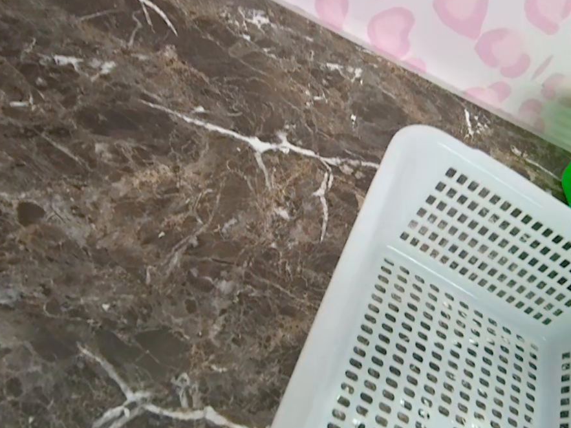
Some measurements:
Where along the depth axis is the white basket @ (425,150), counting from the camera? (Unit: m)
Approximately 0.315 m
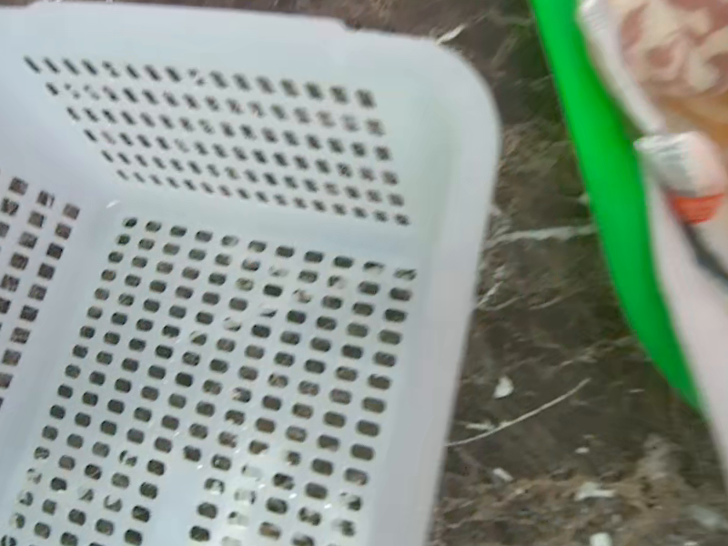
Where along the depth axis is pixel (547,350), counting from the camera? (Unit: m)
Approximately 0.260 m
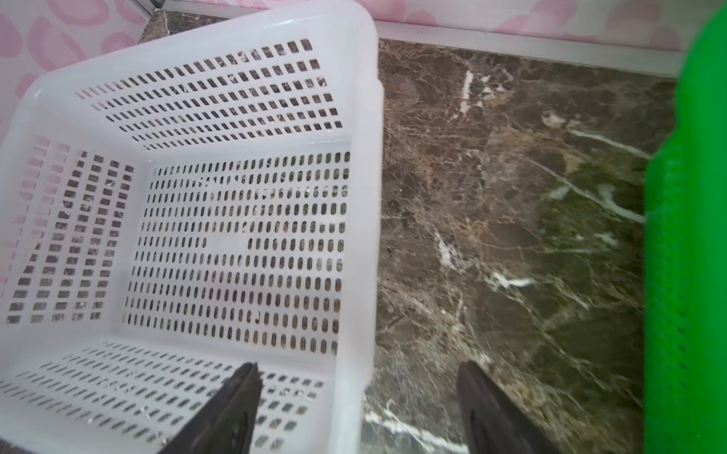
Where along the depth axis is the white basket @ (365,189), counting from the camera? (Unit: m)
Approximately 0.136 m
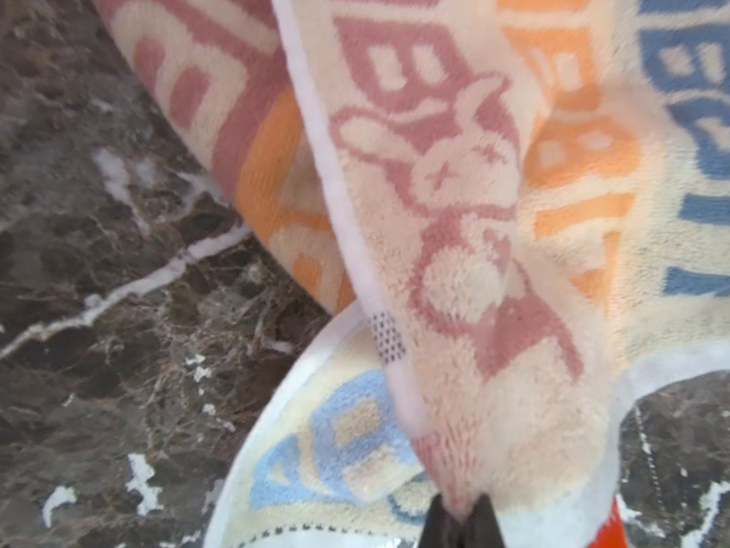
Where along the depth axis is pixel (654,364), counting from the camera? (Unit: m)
Approximately 0.173 m
